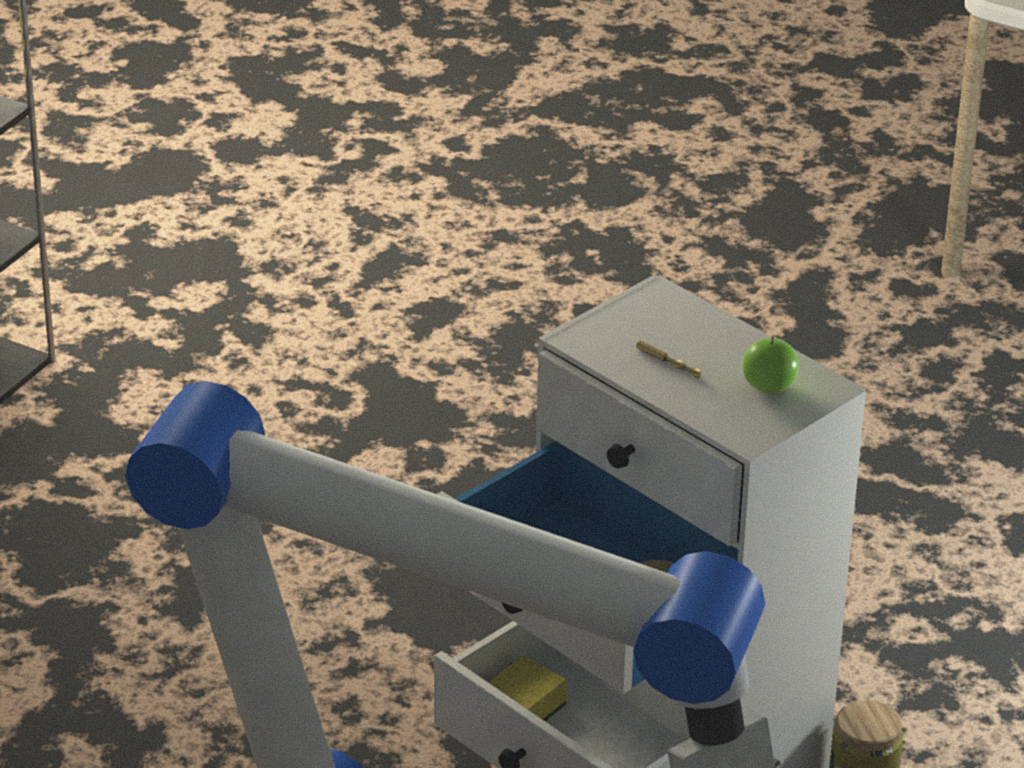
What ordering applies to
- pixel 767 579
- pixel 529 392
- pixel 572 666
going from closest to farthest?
1. pixel 767 579
2. pixel 572 666
3. pixel 529 392

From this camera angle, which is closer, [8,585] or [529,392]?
[8,585]

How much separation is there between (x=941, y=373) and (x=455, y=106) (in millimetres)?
1005

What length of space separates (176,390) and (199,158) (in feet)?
2.038

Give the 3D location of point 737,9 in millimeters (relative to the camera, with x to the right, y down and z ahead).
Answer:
(380, -630, 5313)

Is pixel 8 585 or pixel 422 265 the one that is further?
pixel 422 265

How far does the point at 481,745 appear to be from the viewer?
11.759 feet

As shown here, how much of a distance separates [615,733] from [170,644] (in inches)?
24.86

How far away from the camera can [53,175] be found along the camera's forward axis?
190.70 inches

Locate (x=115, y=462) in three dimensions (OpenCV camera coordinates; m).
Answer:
(-0.533, 0.106, 4.246)

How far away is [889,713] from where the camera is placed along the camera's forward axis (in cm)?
364.3

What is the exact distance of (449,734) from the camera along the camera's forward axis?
380.9 cm

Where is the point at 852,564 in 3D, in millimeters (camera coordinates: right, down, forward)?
(441, 234, 4091)

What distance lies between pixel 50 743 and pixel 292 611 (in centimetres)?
37.5

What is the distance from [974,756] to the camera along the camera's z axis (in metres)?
3.791

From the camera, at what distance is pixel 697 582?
3115 millimetres

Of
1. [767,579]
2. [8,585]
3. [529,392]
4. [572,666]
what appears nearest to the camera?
[767,579]

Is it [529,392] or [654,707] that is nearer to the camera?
[654,707]

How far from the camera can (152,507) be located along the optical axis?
10.368 feet

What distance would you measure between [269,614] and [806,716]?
716mm

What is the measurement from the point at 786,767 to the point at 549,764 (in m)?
0.314

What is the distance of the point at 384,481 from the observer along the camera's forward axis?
3148 millimetres

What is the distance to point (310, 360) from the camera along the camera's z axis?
14.597 ft
